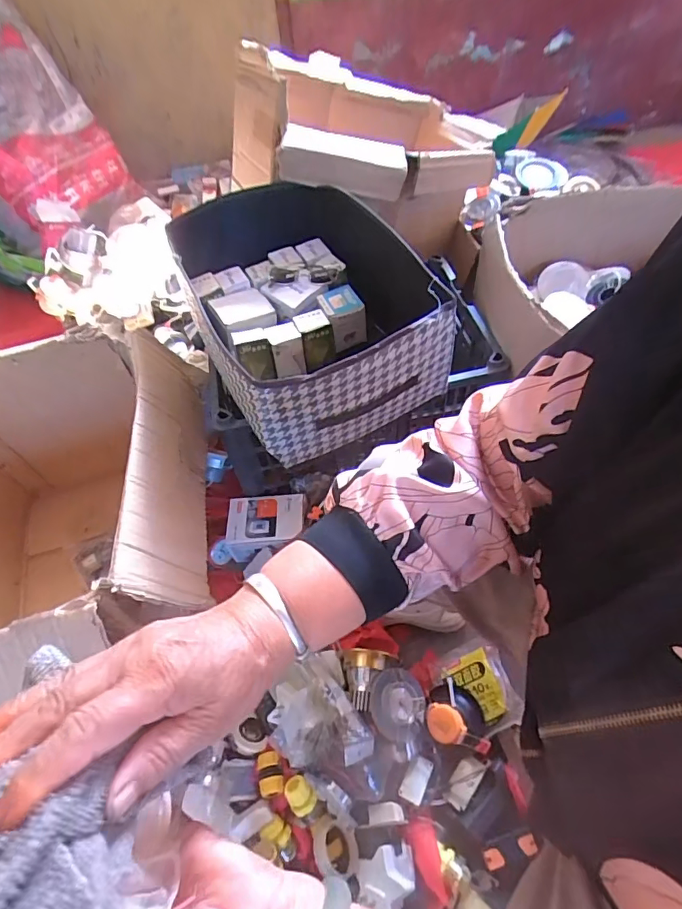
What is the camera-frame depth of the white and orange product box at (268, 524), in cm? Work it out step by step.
Edges: (225, 527), (303, 527)
True size across the line of sight ~ 14.3 cm
Apparent size = 303 - 225 = 78 px
Focal length ~ 480 px
Depth = focal length * true size / apparent size = 480 * 14.3 / 78 = 88.0 cm
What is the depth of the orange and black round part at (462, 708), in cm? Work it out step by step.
Edges: (431, 690), (485, 728)
True size across the line of sight ~ 9.5 cm
Apparent size = sqrt((485 - 431)**2 + (728 - 690)**2) = 66 px
Depth = focal length * true size / apparent size = 480 * 9.5 / 66 = 69.1 cm
